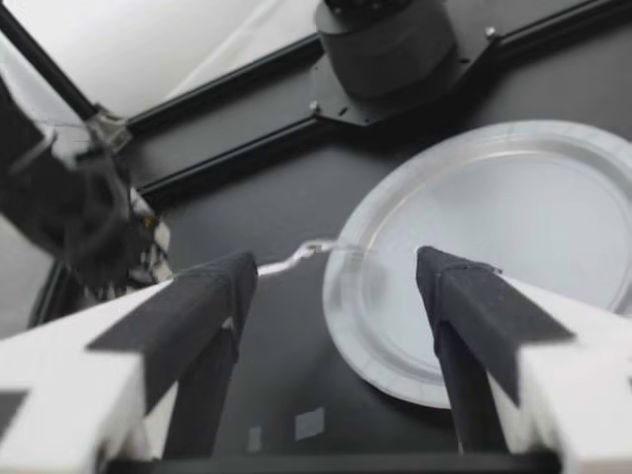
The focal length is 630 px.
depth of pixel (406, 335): 43.0 cm
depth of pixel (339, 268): 49.5 cm
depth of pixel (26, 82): 76.5 cm
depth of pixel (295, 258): 53.3 cm
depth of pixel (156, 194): 69.7 cm
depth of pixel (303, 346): 47.6 cm
